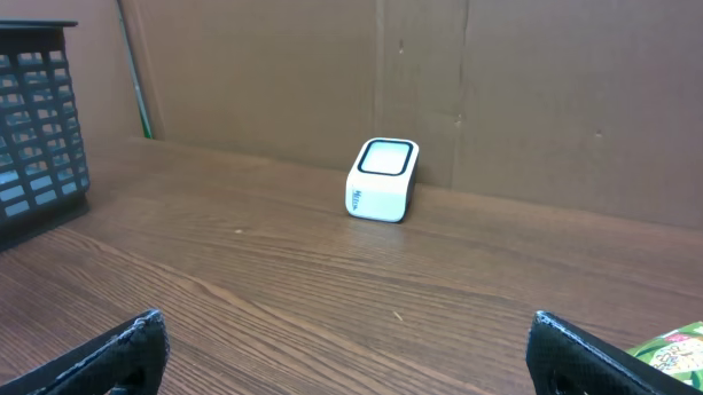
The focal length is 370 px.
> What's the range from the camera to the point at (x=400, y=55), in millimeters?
The camera is 610 millimeters from the point at (x=400, y=55).
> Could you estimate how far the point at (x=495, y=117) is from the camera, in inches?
Somewhere near 22.7 inches.
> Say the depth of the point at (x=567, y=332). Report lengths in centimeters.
I'd say 8.0 centimeters.
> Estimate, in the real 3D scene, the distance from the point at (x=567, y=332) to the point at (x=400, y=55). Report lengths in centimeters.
Straight line: 59.3 centimeters.
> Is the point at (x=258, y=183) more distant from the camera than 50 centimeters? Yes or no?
yes
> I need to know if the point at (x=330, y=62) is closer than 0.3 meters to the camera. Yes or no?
no
